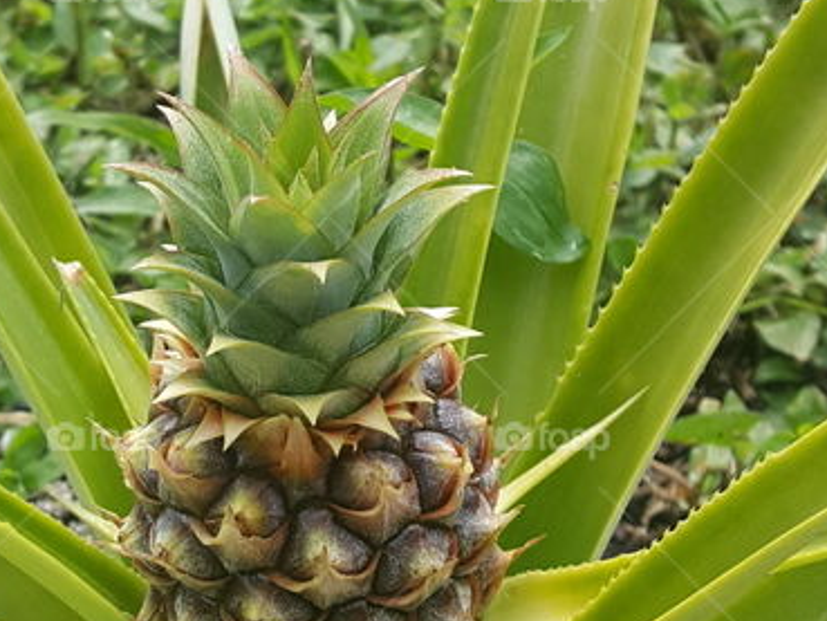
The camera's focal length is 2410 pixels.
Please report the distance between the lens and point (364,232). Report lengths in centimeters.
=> 60.5cm.
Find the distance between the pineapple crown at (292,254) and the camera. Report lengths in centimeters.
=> 60.2cm.
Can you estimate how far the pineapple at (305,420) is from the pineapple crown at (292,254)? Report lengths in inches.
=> 1.7in.
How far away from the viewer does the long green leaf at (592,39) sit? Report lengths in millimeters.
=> 772mm.
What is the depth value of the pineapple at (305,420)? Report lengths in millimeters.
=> 608mm.
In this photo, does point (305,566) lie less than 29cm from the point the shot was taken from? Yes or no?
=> No.
